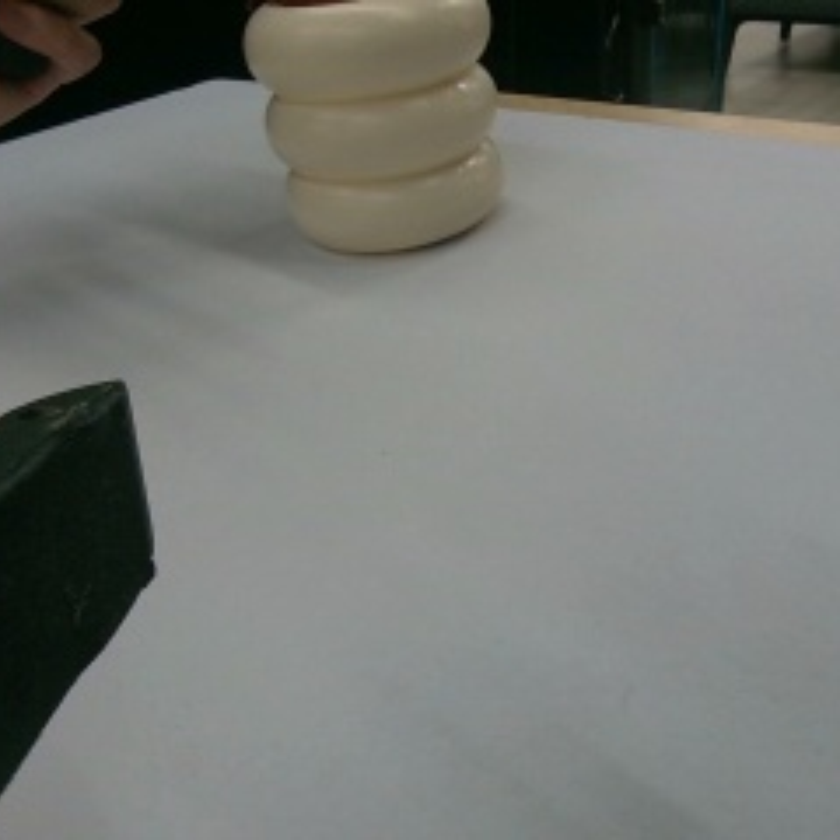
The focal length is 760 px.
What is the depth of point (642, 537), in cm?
18.6
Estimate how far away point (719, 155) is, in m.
0.397
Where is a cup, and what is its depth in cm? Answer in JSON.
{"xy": [383, 134], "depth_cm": 30.3}
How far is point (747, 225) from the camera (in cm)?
32.2
